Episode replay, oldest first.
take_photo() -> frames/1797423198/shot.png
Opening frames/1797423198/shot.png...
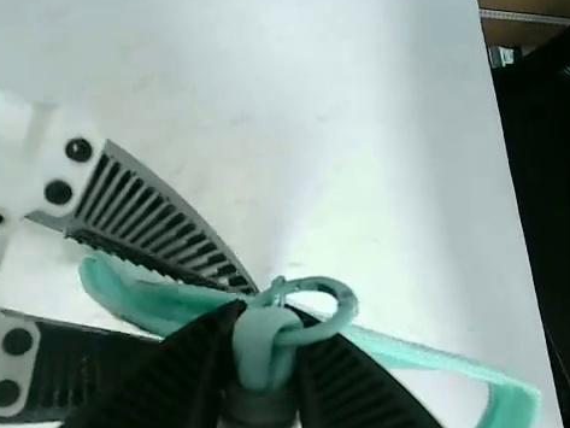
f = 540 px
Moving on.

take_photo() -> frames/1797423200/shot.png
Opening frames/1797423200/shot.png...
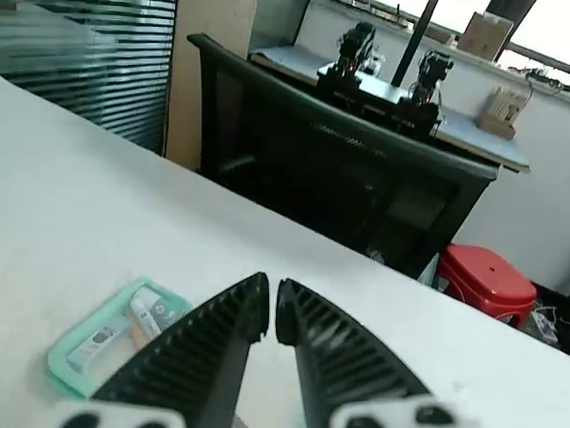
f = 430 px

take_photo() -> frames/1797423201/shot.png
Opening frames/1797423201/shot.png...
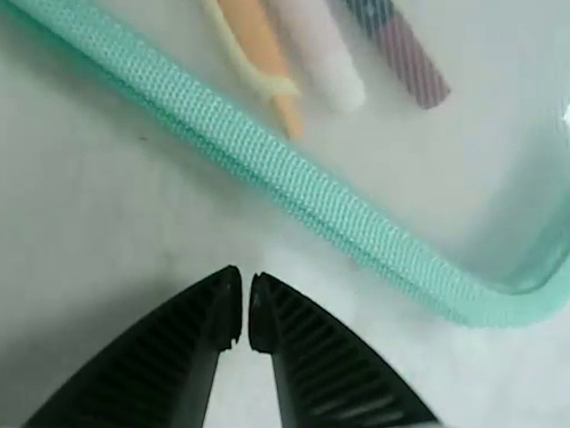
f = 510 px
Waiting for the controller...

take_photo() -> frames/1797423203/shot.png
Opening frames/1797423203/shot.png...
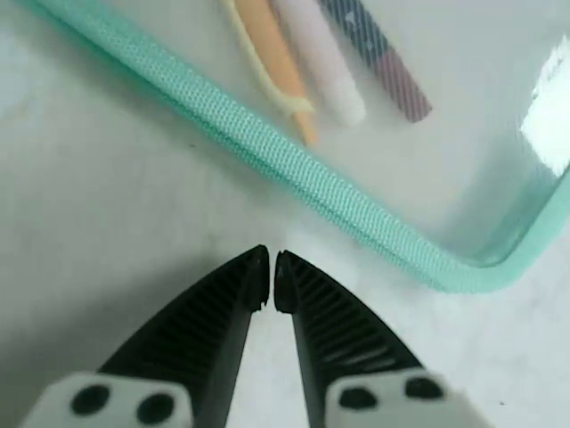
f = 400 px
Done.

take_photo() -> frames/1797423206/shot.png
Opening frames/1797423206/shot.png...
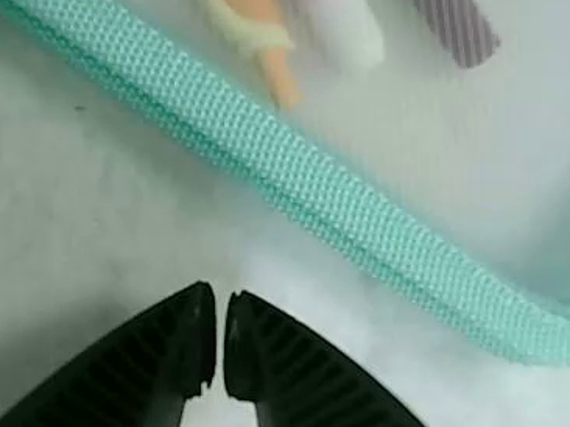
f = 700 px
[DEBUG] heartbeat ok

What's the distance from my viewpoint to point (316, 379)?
approx. 4.2 inches
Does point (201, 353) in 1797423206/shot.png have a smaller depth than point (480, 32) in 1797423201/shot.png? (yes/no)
yes
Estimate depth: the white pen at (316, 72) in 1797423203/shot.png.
approx. 5.9 inches
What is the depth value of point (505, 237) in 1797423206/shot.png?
approx. 6.1 inches
